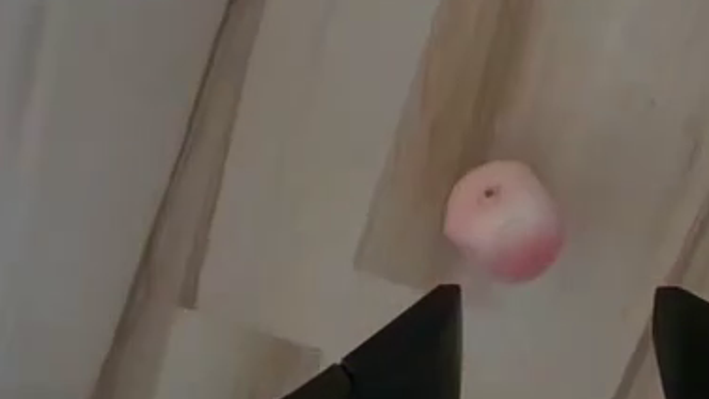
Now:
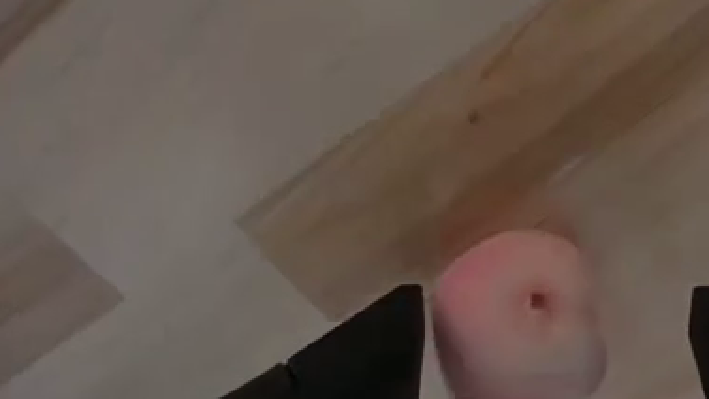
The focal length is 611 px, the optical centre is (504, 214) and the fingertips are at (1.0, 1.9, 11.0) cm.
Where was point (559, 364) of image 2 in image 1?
[526, 221]
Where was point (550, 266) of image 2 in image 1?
[495, 175]
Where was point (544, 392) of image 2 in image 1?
[532, 247]
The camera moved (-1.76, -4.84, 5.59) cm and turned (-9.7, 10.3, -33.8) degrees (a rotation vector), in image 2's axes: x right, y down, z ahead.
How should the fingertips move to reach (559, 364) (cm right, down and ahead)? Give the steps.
Same point in image 1: (526, 221)
Lens distortion: small
Corrected for the turn = (526, 221) rotated by (9.7, -10.3, 33.8) degrees = (444, 101)
Shift in y = 101 − 364 = -263 px
Pixels from centre = 101 − 214 = -113 px
Depth = (focal length × move down − pixels from centre × move ahead) ÷ shift = (611 × (-4.84) − (-113) × 5.59) ÷ (-263) = (-2957.24 − (-631.67)) ÷ (-263) = -2325.57 ÷ (-263) = 8.8 cm
Right of the camera = (x − centre x) × depth ÷ focal length = (559 − 504) × 8.8 ÷ 611 = 0.8 cm
Down from the camera = (y − centre y) × depth ÷ focal length = (364 − 214) × 8.8 ÷ 611 = 2.2 cm
Offset = (right, down, depth) − fingertips = (0.8, 2.2, 8.8) − (1.0, 1.9, 11.0) = (-0.2, 0.3, -2.2) cm
Between the fingers? yes
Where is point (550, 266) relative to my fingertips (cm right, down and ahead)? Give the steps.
Same point in image 1: (495, 175)
Lens distortion: small
Corrected for the turn = (495, 175) rotated by (9.7, -10.3, 33.8) degrees = (443, 43)
Shift in y = 43 − 266 = -223 px
Pixels from centre = 43 − 214 = -171 px
Depth = (focal length × move down − pixels from centre × move ahead) ÷ shift = (611 × (-4.84) − (-171) × 5.59) ÷ (-223) = (-2957.24 − (-955.89)) ÷ (-223) = -2001.35 ÷ (-223) = 9.0 cm
Right of the camera = (x − centre x) × depth ÷ focal length = (550 − 504) × 9.0 ÷ 611 = 0.7 cm
Down from the camera = (y − centre y) × depth ÷ focal length = (266 − 214) × 9.0 ÷ 611 = 0.8 cm
Offset = (right, down, depth) − fingertips = (0.7, 0.8, 9.0) − (1.0, 1.9, 11.0) = (-0.3, -1.1, -2.0) cm
Between the fingers? maybe
